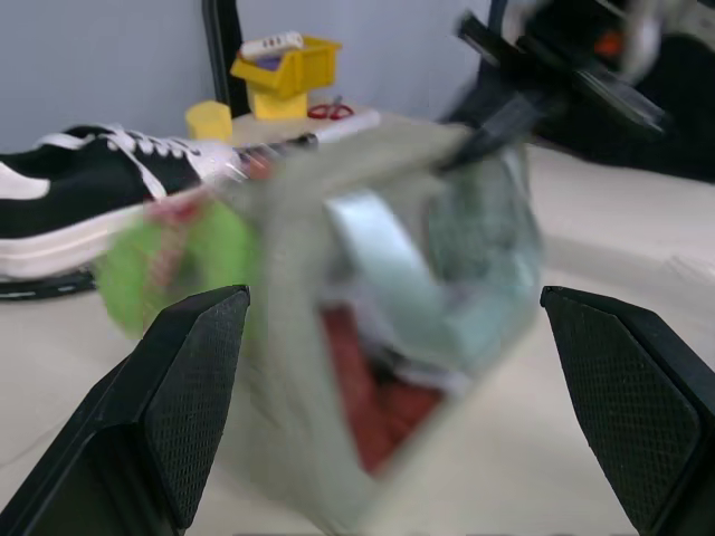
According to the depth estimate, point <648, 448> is 65 mm from the camera.
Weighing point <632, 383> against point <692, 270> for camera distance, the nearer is point <632, 383>.
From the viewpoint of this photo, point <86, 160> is 406 mm away.
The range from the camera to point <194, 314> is 77 mm.
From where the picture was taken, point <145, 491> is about 62 mm away.
